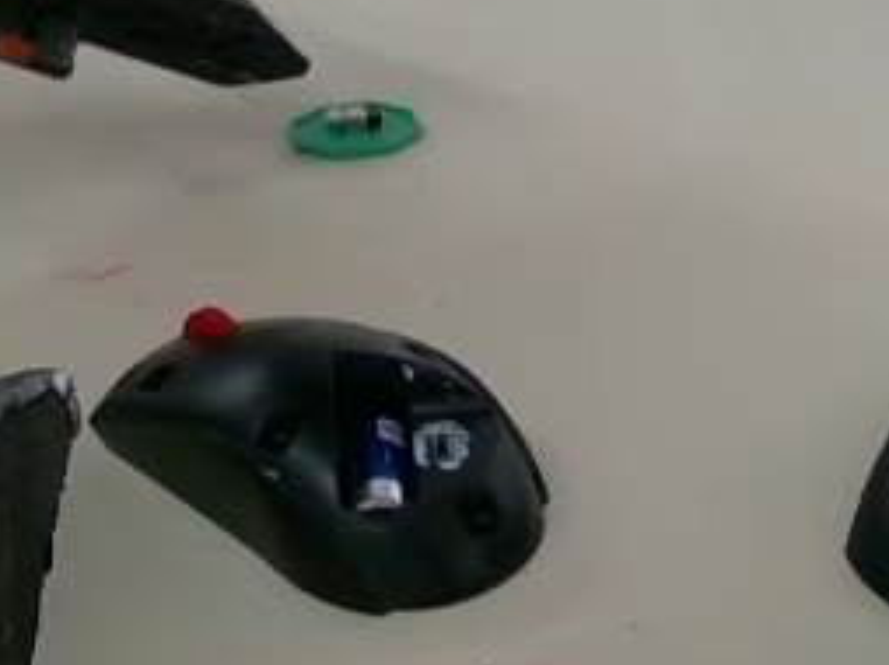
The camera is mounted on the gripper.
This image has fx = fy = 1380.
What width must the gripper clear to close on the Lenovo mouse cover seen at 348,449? 2.2 in
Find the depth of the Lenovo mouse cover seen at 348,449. 10.8 in
